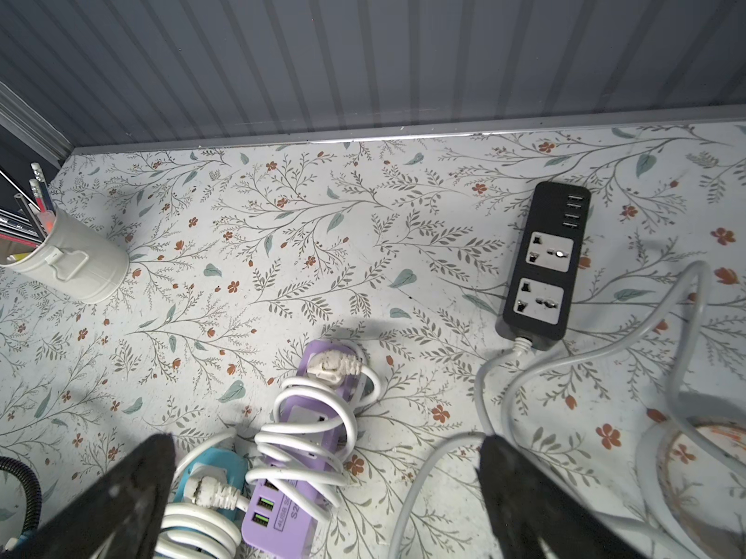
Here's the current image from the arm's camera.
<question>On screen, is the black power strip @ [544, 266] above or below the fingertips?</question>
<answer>Above.</answer>
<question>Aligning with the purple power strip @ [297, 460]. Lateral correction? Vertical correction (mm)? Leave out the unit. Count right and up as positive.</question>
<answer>(-24, -132)</answer>
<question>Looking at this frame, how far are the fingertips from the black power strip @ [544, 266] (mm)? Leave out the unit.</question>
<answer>289</answer>
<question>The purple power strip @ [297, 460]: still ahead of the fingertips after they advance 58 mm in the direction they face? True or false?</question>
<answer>True.</answer>
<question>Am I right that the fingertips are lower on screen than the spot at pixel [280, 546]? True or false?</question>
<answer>False.</answer>
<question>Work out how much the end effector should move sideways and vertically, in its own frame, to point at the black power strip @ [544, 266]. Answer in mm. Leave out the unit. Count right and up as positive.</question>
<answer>(200, -37)</answer>
